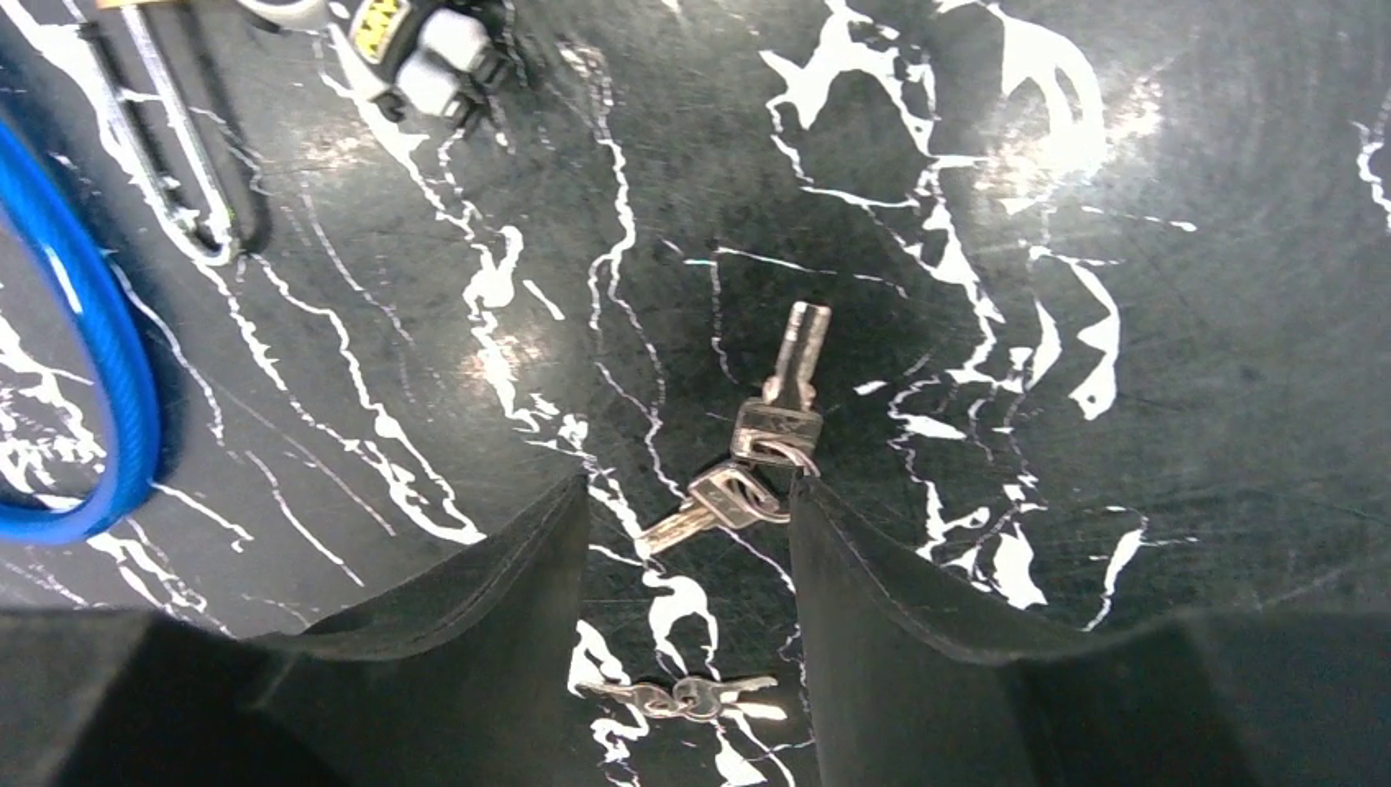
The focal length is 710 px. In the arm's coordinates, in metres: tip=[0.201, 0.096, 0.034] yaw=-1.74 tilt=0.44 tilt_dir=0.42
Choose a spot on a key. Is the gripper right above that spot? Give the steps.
Key: pixel (779, 422)
Going straight down, the gripper lands at: (686, 428)
Error right in the image ~ 0.022 m
Error up in the image ~ 0.006 m
Image right, in the arm's axes = (cos(yaw), sin(yaw)) = (cos(-1.74), sin(-1.74)) = (-0.168, -0.986)
Image up, in the arm's axes = (-sin(yaw), cos(yaw)) = (0.986, -0.168)
Move = error right * image right + error up * image up = 0.022 * (-0.168, -0.986) + 0.006 * (0.986, -0.168) = (0.002, -0.023) m
Target = tip + move = (0.201, 0.096) + (0.002, -0.023) = (0.203, 0.073) m
Distance to move = sqrt(0.002**2 + (-0.023)**2) = 0.023 m
Lined up (within 0.02 m)? 0.023 >= 0.02, so no
